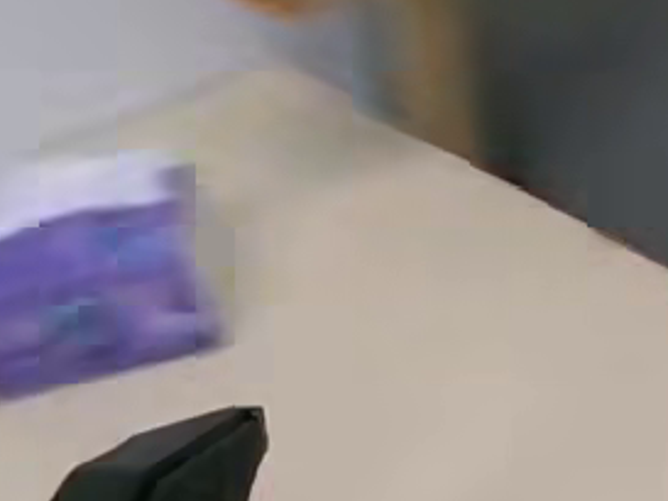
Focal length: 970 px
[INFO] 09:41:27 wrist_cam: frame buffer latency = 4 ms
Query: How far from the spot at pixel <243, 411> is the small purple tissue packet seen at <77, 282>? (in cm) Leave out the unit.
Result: 37.7
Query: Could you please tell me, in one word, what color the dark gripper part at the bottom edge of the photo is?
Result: Black
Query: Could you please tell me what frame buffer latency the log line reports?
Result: The log line reports a frame buffer latency of 4 ms.
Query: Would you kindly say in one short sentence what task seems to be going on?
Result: The gripper seems to be moving near a purple and white packet on a table, perhaps to pick it up.
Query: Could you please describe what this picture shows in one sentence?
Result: A blurry view shows a purple and white packet on a beige surface, with part of a black gripper at the bottom and a dark area at the upper right.
